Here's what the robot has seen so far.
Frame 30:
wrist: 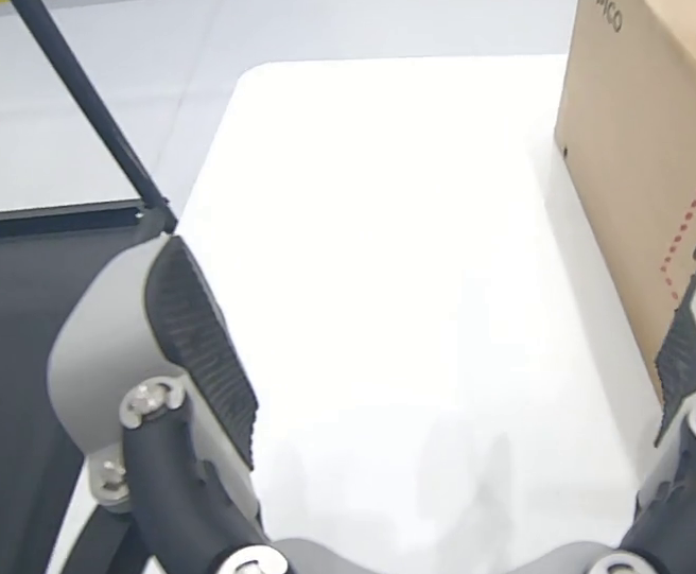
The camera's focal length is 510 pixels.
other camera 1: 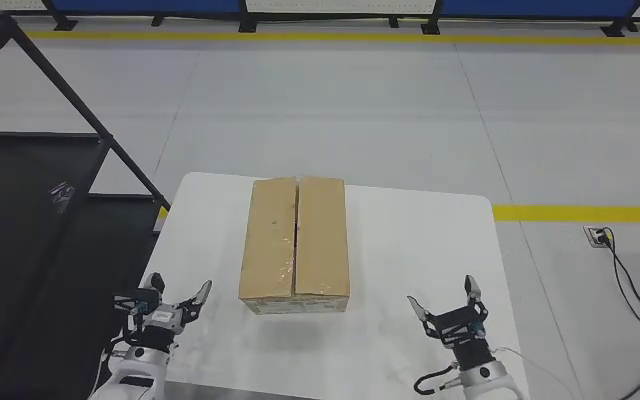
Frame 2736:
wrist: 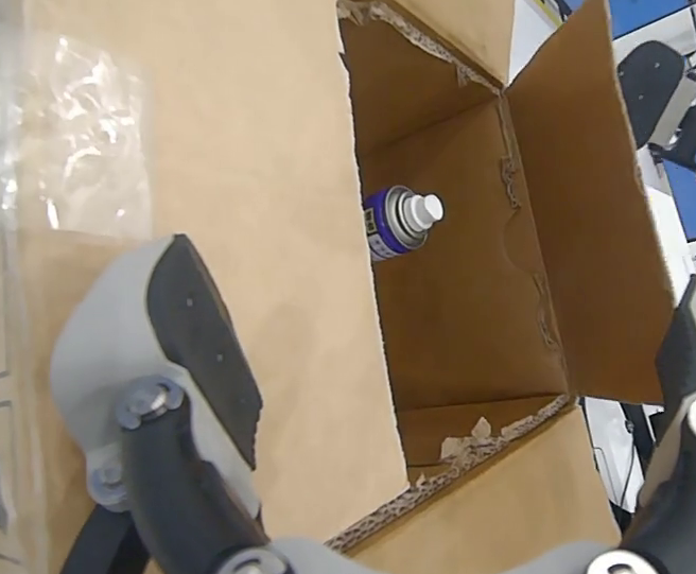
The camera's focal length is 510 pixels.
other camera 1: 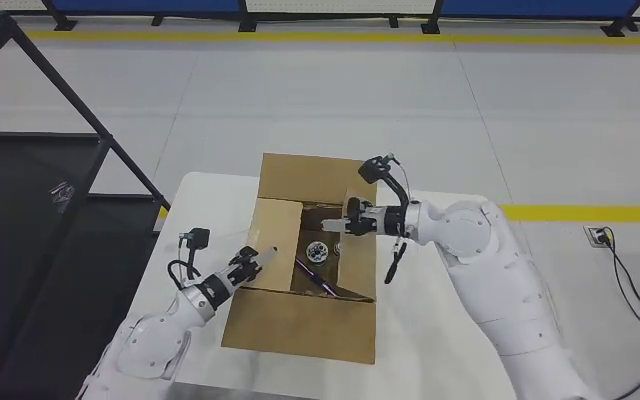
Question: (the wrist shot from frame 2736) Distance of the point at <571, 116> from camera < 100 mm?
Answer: No

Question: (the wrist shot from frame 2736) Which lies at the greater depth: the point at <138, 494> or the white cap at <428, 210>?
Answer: The white cap at <428, 210>

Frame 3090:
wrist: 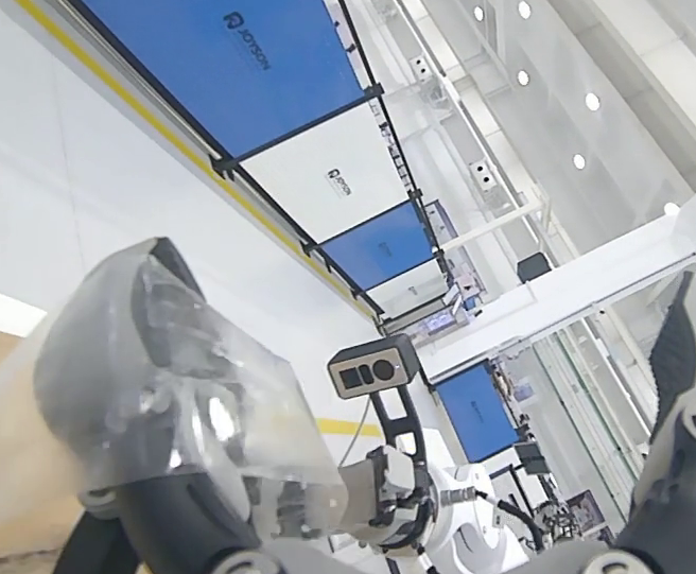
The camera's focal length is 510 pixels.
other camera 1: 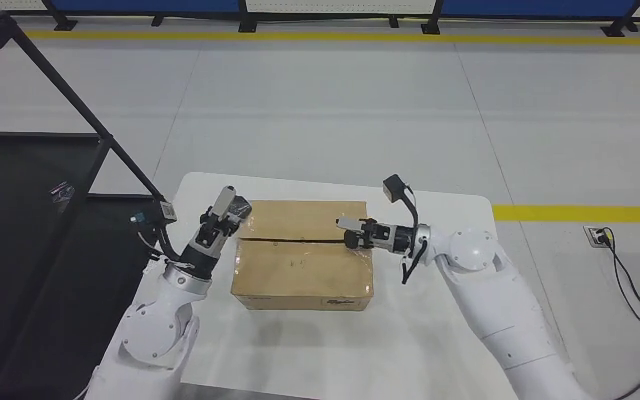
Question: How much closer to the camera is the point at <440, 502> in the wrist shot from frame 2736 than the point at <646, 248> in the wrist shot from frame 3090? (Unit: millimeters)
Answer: 7103 mm

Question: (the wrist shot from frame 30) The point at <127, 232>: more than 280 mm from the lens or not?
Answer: Yes

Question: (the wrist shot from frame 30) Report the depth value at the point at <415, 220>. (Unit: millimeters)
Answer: 371 mm

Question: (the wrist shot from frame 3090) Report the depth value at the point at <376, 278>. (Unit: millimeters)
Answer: 5648 mm

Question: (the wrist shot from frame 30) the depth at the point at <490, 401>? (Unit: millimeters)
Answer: 287 mm

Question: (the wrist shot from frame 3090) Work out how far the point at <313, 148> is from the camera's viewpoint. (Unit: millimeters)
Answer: 3449 mm

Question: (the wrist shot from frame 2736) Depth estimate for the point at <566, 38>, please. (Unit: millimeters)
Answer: 275 mm

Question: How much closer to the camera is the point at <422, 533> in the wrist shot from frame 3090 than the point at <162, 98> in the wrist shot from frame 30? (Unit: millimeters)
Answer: 1190 mm

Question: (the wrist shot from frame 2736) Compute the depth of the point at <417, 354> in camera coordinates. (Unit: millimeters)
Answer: 406 mm

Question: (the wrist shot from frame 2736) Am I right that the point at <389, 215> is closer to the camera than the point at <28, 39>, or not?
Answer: No

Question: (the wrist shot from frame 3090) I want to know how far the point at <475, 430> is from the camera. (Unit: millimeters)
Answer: 7590 mm

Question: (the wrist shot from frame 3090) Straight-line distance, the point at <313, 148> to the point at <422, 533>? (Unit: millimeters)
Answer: 3279 mm

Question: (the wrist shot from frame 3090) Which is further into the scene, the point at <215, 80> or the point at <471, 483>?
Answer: The point at <215, 80>

